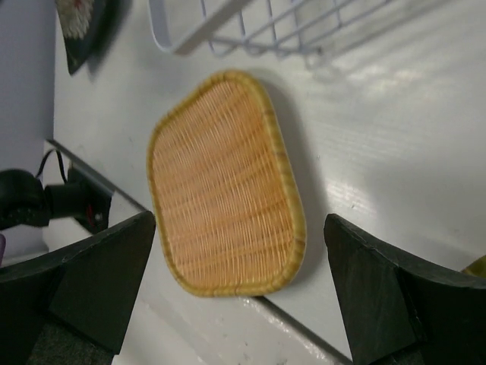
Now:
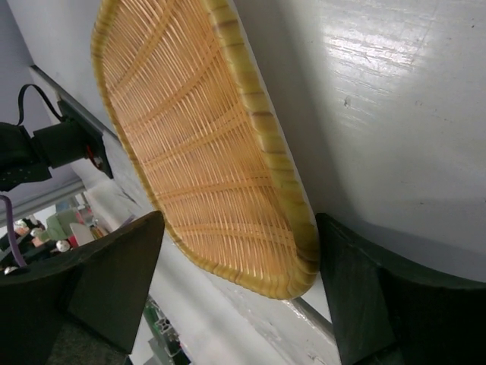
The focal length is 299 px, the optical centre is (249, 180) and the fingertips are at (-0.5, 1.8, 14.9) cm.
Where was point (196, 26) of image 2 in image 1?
[245, 116]
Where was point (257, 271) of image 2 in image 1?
[256, 277]
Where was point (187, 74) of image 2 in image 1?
[227, 144]
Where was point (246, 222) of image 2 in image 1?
[250, 241]
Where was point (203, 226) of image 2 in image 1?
[208, 259]
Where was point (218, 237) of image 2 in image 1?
[222, 263]
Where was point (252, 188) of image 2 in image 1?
[261, 212]
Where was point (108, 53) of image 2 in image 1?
[166, 131]
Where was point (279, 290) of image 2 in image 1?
[274, 281]
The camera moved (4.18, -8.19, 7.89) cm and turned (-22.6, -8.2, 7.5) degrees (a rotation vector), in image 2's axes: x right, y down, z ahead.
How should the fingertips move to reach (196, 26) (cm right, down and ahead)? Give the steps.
Match in image 1: (245, 116)
Lens distortion: small
Without the rotation = (245, 116) rotated by (22.6, 8.2, -7.5) degrees = (273, -29)
Parallax in x = 273 − 196 = 77 px
Pixels from centre = 273 − 249 = 24 px
Depth = (focal length × move right − pixels from centre × move ahead) ÷ parallax = (299 × 4.18 − 24 × 7.89) ÷ 77 = (1249.82 − 189.36) ÷ 77 = 1060.46 ÷ 77 = 13.8 cm
Right of the camera = (x − centre x) × depth ÷ focal length = (196 − 249) × 13.8 ÷ 299 = -2.4 cm
Down from the camera = (y − centre y) × depth ÷ focal length = (26 − 180) × 13.8 ÷ 299 = -7.1 cm
Offset = (right, down, depth) − fingertips = (-2.4, -7.1, 13.8) − (-0.5, 1.8, 14.9) = (-1.9, -8.9, -1.1) cm
If I closed now, would that point be between the fingertips? no
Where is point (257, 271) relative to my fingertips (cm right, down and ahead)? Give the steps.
Match in image 1: (256, 277)
Lens distortion: small
Without the rotation = (256, 277) rotated by (22.6, 8.2, -7.5) degrees = (303, 152)
Parallax in y = 152 − 271 = -119 px
Pixels from centre = 152 − 180 = -28 px
Depth = (focal length × move down − pixels from centre × move ahead) ÷ parallax = (299 × (-8.19) − (-28) × 7.89) ÷ (-119) = (-2448.81 − (-220.92)) ÷ (-119) = -2227.89 ÷ (-119) = 18.7 cm
Right of the camera = (x − centre x) × depth ÷ focal length = (257 − 249) × 18.7 ÷ 299 = 0.5 cm
Down from the camera = (y − centre y) × depth ÷ focal length = (271 − 180) × 18.7 ÷ 299 = 5.7 cm
Offset = (right, down, depth) − fingertips = (0.5, 5.7, 18.7) − (-0.5, 1.8, 14.9) = (1.0, 3.9, 3.8) cm
If I closed now, would that point be between the fingertips? no
